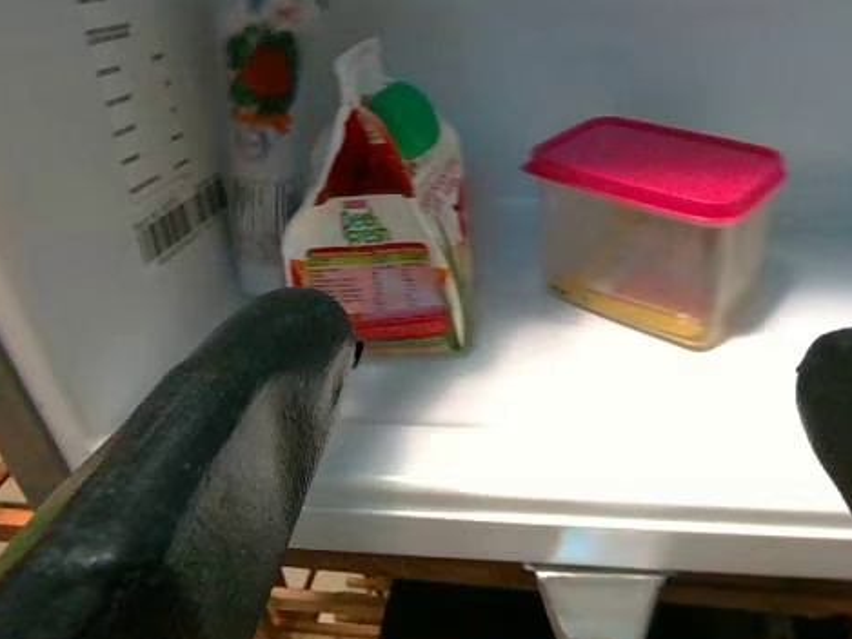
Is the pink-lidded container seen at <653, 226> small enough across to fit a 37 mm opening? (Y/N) N.
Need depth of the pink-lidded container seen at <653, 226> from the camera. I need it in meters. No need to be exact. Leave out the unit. 0.28
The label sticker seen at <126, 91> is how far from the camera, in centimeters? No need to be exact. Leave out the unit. 26
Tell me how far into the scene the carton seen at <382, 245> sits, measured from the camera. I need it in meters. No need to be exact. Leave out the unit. 0.28
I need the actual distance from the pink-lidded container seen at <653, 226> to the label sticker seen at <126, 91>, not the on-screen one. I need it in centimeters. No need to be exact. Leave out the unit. 20
